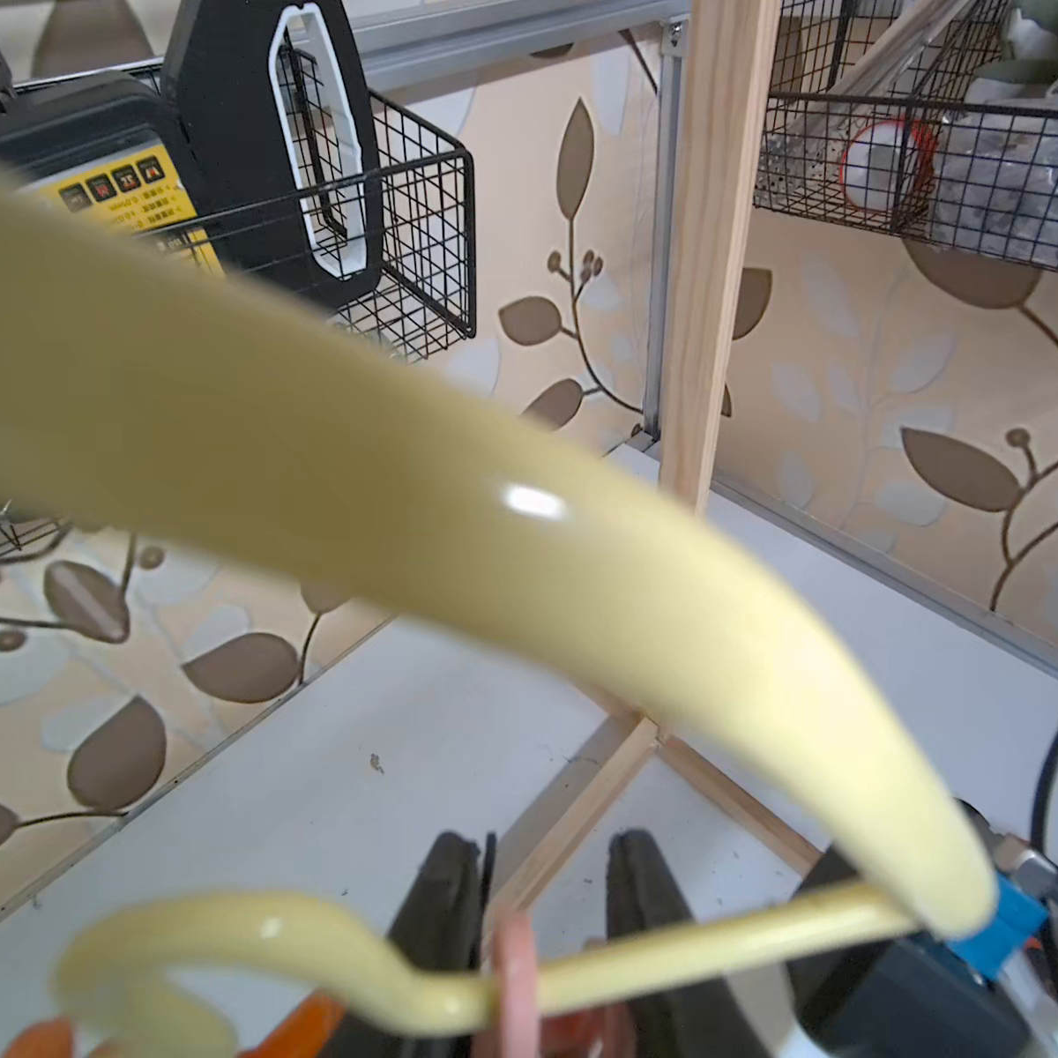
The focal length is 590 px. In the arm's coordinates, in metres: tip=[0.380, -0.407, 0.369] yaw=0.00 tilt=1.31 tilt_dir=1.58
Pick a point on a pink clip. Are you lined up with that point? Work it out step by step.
Pink clip: at (513, 960)
Spot straight below the gripper: (546, 860)
Offset right in the picture ≈ -0.002 m
Offset up in the picture ≈ -0.019 m
Picture right, in the arm's axes = (cos(yaw), sin(yaw)) = (cos(0.00), sin(0.00)) = (1.000, 0.000)
Picture up, in the arm's axes = (-sin(yaw), cos(yaw)) = (0.000, 1.000)
Move = offset right × picture right + offset up × picture up = -0.002 × (1.000, 0.000) + (-0.019) × (0.000, 1.000) = (-0.002, -0.019) m
New position = tip + move = (0.380, -0.407) + (-0.002, -0.019) = (0.378, -0.426) m
Length of the move = √((-0.002)² + (-0.019)²) = 0.019 m
Lined up (within 0.02 m)? 0.019 < 0.02, so yes
